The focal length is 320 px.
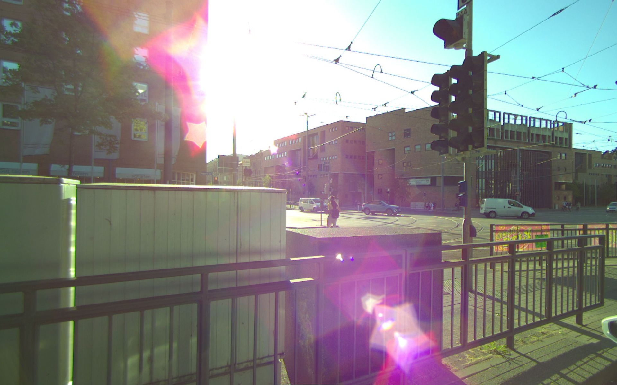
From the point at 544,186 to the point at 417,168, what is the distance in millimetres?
30767

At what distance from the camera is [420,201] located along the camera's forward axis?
65210mm

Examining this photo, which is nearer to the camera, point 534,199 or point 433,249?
point 433,249

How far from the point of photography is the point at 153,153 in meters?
21.5

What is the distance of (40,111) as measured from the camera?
11788 millimetres

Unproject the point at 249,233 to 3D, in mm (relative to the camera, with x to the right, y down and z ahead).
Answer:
(-2628, 1599, 13510)

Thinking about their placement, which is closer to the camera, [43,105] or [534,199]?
[43,105]

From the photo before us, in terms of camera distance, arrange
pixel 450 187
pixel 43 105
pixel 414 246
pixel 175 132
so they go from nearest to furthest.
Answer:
pixel 414 246, pixel 43 105, pixel 175 132, pixel 450 187

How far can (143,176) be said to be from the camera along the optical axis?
25.5 metres

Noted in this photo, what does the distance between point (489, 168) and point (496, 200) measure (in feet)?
130

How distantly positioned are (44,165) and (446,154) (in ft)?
89.0

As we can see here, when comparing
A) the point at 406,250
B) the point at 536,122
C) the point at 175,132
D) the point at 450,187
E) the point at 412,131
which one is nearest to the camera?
the point at 406,250

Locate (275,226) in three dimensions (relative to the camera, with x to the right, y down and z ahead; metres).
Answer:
(-1.79, 1.60, 16.28)

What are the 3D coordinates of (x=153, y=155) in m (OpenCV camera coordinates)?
(-10.70, -2.58, 21.46)

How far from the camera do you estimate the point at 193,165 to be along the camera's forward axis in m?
27.2

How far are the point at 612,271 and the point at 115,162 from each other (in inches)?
1107

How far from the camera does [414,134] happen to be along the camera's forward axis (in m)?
67.0

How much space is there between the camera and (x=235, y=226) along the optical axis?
17118 millimetres

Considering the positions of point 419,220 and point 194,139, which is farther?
point 194,139

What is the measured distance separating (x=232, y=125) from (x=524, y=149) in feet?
205

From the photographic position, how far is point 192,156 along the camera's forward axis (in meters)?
27.1

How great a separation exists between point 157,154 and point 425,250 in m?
18.9

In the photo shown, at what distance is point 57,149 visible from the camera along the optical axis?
22663mm
